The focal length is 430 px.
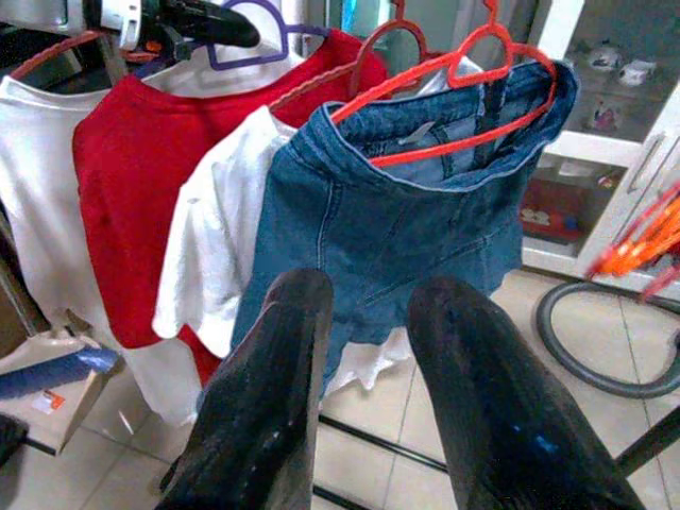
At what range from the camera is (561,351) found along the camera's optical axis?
1.044 meters

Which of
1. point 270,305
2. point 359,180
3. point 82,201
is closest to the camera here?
point 270,305

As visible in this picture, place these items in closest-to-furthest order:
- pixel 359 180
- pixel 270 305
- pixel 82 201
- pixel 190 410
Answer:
pixel 270 305, pixel 359 180, pixel 82 201, pixel 190 410

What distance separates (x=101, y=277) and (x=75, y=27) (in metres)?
0.268

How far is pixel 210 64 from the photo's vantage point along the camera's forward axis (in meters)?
0.424

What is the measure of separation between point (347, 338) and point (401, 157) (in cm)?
26.0

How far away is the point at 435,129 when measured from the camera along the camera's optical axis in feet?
1.194

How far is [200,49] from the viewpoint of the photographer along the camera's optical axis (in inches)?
16.78

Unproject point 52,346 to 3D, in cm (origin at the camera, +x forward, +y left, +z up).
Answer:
(100.4, 66.2, -23.0)

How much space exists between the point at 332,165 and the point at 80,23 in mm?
226

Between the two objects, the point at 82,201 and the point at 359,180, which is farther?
the point at 82,201

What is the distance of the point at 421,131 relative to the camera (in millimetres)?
367

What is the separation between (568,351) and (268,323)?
1.178 m

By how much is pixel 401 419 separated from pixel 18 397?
0.872 m

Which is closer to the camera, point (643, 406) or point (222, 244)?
point (222, 244)

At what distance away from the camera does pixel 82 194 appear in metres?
0.427

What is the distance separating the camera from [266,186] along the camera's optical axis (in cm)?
33.0

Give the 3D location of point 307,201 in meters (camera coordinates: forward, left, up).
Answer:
(0.328, 0.022, 0.036)

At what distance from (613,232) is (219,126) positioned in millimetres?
1020

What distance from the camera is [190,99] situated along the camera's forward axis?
1.363 feet

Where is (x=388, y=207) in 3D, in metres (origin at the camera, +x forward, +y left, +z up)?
(0.342, -0.041, 0.032)

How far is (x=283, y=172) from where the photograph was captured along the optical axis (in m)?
0.314

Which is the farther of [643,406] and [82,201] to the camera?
[643,406]
